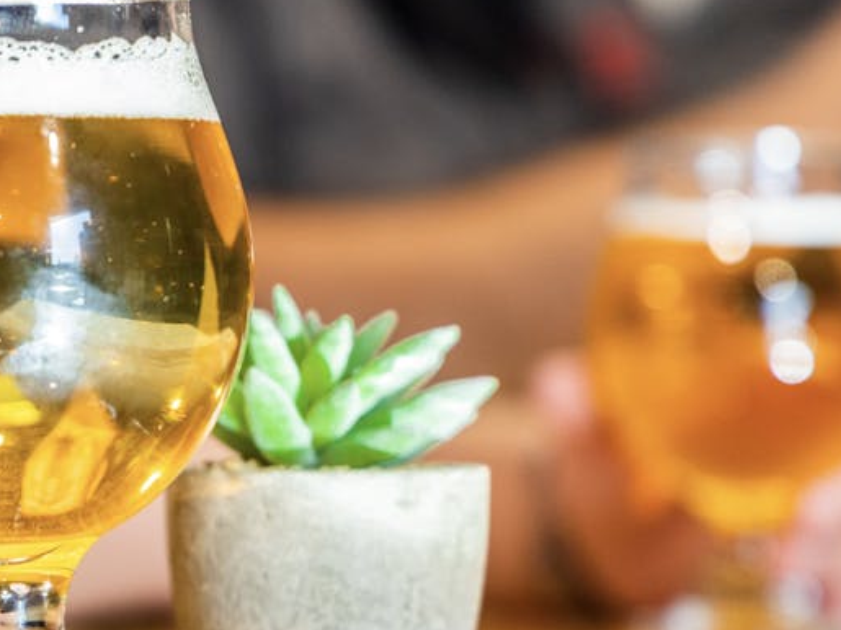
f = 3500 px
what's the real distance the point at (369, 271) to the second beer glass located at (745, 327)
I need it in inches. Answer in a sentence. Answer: The vector from the point at (369, 271) to the second beer glass located at (745, 327) has a length of 15.7 inches.
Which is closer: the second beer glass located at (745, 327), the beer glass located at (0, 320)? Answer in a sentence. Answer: Of the beer glass located at (0, 320) and the second beer glass located at (745, 327), the one nearer the lens is the beer glass.
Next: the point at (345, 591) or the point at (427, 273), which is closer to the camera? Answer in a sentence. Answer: In the comparison between the point at (345, 591) and the point at (427, 273), the closer to the camera is the point at (345, 591).
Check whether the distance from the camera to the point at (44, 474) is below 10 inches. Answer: no
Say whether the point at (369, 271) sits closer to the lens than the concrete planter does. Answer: no
